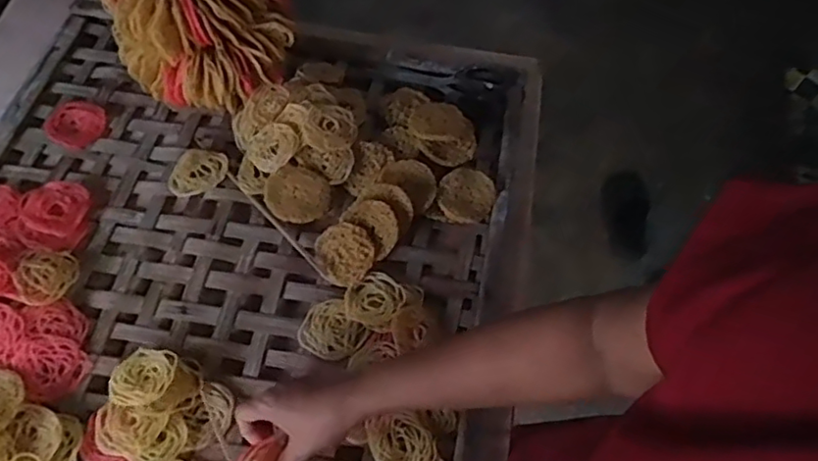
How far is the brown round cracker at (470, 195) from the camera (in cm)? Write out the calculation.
Endpoints: (436, 196), (496, 196)
Actual span ~ 7.3 cm
Apparent span = 496 - 436 = 60 px
Focal length ~ 620 px
Depth = focal length * actual span / apparent span = 620 * 7.3 / 60 = 75.4 cm
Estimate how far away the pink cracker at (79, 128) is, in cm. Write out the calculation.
Endpoints: (43, 125), (107, 125)
Actual span ~ 8.2 cm
Apparent span = 107 - 43 = 64 px
Depth = focal length * actual span / apparent span = 620 * 8.2 / 64 = 79.4 cm
